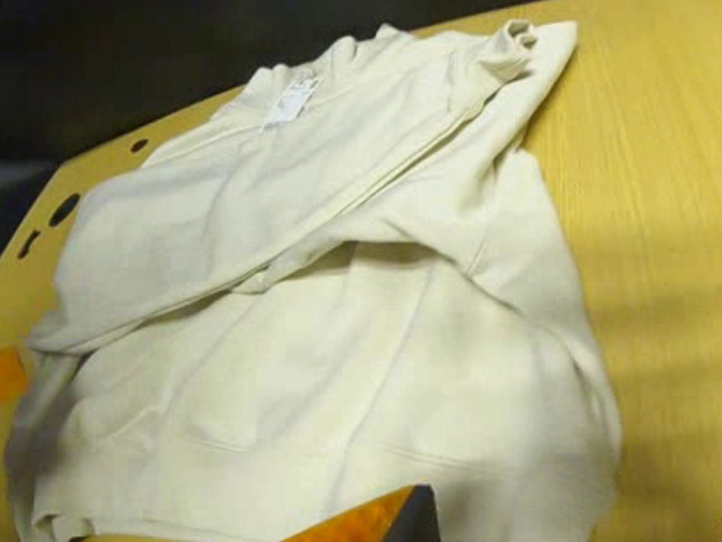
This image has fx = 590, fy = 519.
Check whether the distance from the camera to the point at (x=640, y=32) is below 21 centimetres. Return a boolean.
false
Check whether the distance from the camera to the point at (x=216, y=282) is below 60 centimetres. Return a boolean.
true
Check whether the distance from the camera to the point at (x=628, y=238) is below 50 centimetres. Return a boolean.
true
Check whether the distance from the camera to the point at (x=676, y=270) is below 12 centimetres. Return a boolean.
false
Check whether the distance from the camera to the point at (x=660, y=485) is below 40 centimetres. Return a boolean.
true
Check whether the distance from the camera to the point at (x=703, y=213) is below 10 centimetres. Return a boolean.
false
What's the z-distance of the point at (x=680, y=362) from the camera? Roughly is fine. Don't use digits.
twenty-one centimetres
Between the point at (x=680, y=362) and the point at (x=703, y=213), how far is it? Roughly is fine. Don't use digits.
ten centimetres
